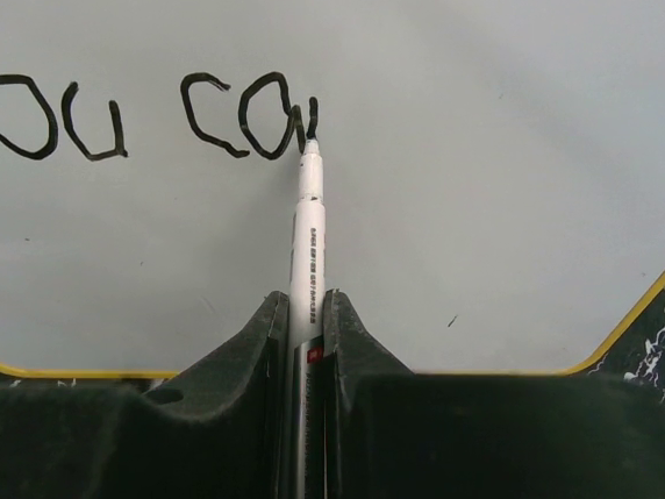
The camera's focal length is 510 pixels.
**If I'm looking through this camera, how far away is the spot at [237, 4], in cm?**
14.4 centimetres

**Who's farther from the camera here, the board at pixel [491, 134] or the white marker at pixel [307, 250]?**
the board

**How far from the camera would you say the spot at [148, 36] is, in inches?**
5.9 inches

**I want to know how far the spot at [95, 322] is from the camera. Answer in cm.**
23.8 centimetres

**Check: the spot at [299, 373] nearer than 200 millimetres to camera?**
yes

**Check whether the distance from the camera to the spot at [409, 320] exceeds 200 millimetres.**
yes

